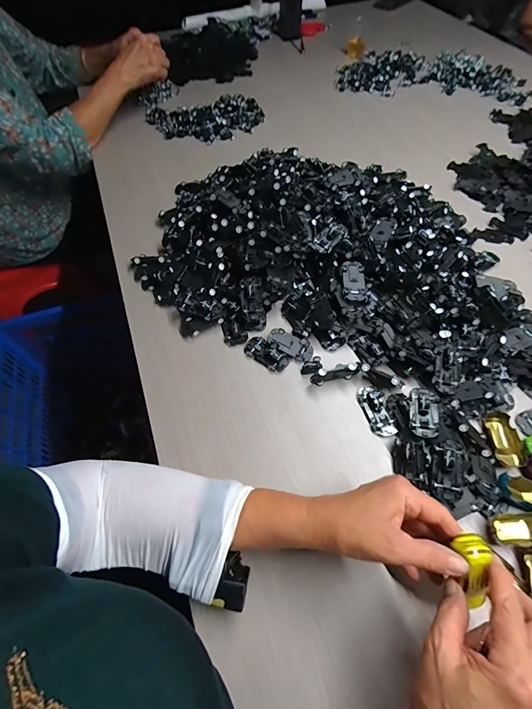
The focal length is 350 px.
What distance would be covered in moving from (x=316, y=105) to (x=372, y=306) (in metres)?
0.662

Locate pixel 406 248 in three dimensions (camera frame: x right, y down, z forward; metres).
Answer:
(0.201, -0.152, 0.495)

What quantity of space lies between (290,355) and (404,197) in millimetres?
355

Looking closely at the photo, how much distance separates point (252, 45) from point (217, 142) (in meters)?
0.496

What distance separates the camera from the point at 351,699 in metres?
0.297

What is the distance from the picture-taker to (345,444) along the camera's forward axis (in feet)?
1.341

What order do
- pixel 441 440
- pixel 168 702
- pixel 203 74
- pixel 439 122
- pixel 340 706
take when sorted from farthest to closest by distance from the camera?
pixel 203 74 → pixel 439 122 → pixel 441 440 → pixel 340 706 → pixel 168 702

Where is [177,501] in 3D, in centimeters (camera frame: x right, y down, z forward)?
(-8.3, 13.9, 32.6)

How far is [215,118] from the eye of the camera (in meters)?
0.785

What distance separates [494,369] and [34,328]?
117.8 centimetres

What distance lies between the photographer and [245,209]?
1.690 ft

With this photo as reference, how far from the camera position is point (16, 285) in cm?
110.5

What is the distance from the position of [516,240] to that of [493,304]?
204mm

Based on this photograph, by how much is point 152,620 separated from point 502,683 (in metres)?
0.229

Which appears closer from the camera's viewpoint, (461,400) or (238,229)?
(461,400)

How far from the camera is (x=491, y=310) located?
46.7 centimetres

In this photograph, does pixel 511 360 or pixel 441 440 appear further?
pixel 511 360

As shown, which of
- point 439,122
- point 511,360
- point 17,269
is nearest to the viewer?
point 511,360

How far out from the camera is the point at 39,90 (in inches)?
47.28

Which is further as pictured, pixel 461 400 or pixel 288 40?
pixel 288 40

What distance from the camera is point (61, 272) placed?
1171 mm

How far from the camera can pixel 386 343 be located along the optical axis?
45.7 cm

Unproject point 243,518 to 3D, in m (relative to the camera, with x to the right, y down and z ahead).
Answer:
(-0.021, 0.147, 0.310)
